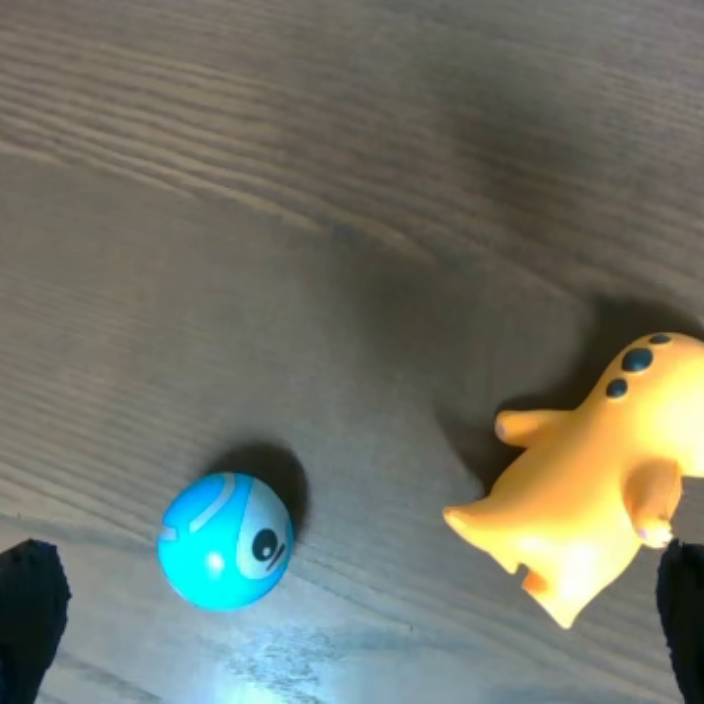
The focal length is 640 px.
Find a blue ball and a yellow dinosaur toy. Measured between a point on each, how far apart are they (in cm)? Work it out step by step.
Blue ball: at (225, 536), depth ≈ 26.1 cm
Yellow dinosaur toy: at (581, 499), depth ≈ 25.7 cm
Difference across the image ≈ 14.6 cm
Depth difference = 26.1 - 25.7 = 0.4 cm
Total distance = √(difference across the image² + depth difference²) = √(14.6² + 0.4²) = 14.6 cm
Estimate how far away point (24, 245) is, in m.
0.351
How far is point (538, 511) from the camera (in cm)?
26.0
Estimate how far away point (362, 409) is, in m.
0.327
